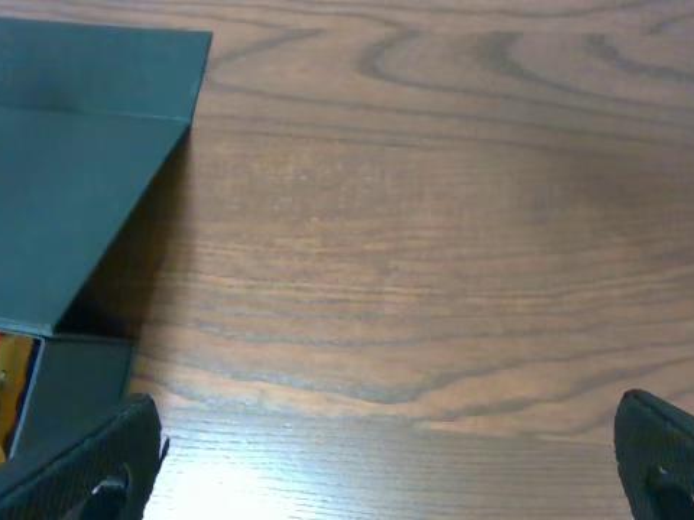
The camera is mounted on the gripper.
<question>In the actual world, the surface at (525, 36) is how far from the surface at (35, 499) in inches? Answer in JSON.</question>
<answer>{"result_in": 14.9}</answer>
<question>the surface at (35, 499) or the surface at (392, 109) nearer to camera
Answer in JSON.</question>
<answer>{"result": "surface at (35, 499)"}</answer>
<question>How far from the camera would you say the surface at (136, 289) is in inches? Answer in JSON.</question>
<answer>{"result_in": 13.6}</answer>
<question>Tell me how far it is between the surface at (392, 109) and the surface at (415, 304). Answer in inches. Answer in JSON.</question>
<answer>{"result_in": 5.7}</answer>
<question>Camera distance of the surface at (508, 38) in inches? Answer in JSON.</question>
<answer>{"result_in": 13.4}</answer>
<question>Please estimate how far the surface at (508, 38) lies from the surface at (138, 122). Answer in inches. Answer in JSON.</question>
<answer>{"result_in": 11.3}</answer>
